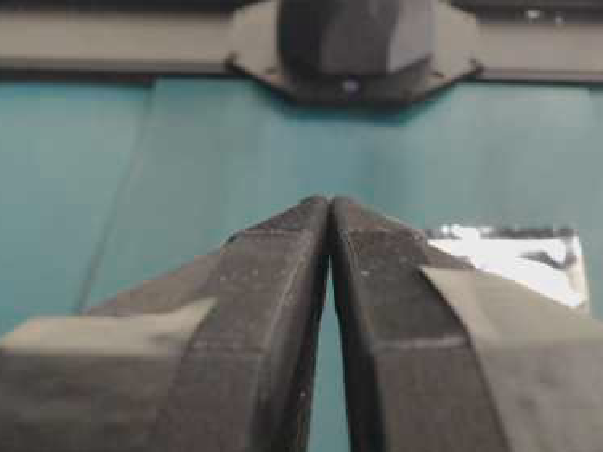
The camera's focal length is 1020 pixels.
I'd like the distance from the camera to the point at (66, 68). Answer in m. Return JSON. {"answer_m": 0.811}
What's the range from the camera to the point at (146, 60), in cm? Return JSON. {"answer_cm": 81.8}
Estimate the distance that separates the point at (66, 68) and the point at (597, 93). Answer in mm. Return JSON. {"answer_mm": 417}
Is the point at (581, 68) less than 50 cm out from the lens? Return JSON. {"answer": false}
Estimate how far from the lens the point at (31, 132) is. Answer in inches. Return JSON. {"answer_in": 29.6}
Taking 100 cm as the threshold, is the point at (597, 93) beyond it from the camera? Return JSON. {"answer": false}
